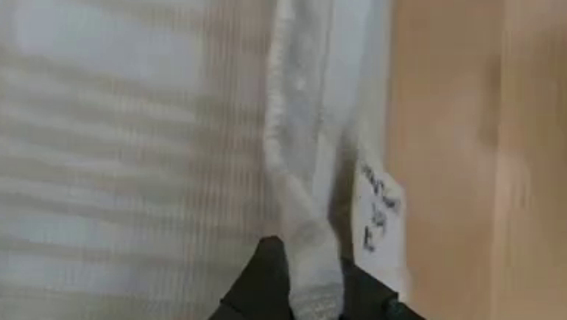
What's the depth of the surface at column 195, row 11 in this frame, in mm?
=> 133 millimeters
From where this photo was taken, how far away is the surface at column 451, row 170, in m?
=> 0.163 meters
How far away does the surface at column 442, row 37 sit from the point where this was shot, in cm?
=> 17.4 centimeters
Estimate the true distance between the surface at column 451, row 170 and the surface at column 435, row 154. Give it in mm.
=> 8 millimeters
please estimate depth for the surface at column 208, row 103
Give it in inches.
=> 5.1 inches
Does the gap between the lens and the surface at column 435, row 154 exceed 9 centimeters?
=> yes
